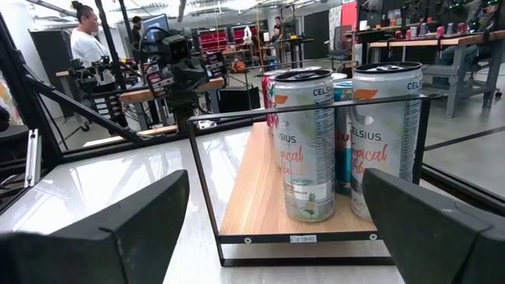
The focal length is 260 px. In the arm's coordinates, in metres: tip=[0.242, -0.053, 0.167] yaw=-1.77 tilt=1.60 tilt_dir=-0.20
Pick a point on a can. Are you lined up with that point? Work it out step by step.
Can: pixel (384, 121)
Spot straight below the gripper: below the picture
Offset right in the picture ≈ 0.104 m
Offset up in the picture ≈ 0.120 m
Picture right, in the arm's axes = (cos(yaw), sin(yaw)) = (cos(-1.77), sin(-1.77)) = (-0.198, -0.980)
Picture up, in the arm's axes = (-sin(yaw), cos(yaw)) = (0.980, -0.198)
Move = offset right × picture right + offset up × picture up = 0.104 × (-0.198, -0.980) + 0.120 × (0.980, -0.198) = (0.097, -0.126) m
Goal = tip + move = (0.242, -0.053) + (0.097, -0.126) = (0.339, -0.179) m
Distance to move = √(0.097² + (-0.126)²) = 0.159 m
Lined up (within 0.02 m)? 0.159 ≥ 0.02, so no
